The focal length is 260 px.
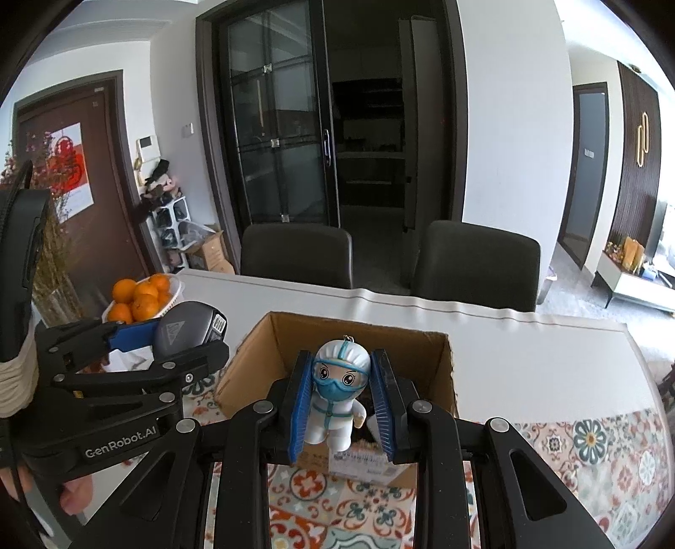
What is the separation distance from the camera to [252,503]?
0.131 feet

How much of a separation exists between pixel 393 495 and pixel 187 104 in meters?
2.156

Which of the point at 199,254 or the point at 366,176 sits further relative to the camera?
the point at 366,176

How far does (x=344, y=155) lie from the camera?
3.004 m

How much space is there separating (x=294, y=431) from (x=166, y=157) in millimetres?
2255

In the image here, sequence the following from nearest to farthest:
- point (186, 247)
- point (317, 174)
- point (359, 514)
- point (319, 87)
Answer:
1. point (359, 514)
2. point (319, 87)
3. point (317, 174)
4. point (186, 247)

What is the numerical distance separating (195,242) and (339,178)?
85.86 inches

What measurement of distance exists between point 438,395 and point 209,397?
14.90 inches

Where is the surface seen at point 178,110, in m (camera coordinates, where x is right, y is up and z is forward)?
(-1.171, 1.298, 1.251)

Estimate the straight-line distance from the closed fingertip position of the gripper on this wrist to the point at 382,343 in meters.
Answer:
0.194

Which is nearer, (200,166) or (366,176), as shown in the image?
(200,166)

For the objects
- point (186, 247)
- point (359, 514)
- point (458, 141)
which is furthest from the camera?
point (186, 247)

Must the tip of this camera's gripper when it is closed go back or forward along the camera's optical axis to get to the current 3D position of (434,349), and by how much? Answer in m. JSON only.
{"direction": "forward", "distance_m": 0.168}

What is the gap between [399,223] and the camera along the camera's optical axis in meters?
2.814

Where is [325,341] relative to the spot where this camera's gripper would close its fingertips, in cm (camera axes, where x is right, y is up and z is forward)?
(-2.3, -3.1, 21.3)

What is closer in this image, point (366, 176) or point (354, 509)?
point (354, 509)

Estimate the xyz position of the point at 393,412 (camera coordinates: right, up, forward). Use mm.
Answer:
(17, -39, 76)

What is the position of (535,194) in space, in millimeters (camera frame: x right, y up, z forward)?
(1010, 503, 1004)

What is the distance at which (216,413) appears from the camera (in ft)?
1.210

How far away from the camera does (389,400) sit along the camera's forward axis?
0.082m

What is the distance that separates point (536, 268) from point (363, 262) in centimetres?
161.0

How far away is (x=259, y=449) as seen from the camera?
0.060 metres

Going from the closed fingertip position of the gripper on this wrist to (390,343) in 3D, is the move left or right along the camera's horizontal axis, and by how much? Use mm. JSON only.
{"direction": "right", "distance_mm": 60}

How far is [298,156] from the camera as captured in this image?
140.5cm

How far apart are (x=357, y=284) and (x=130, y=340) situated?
178.4 cm

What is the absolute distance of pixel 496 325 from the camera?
493 mm

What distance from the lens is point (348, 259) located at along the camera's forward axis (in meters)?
0.665
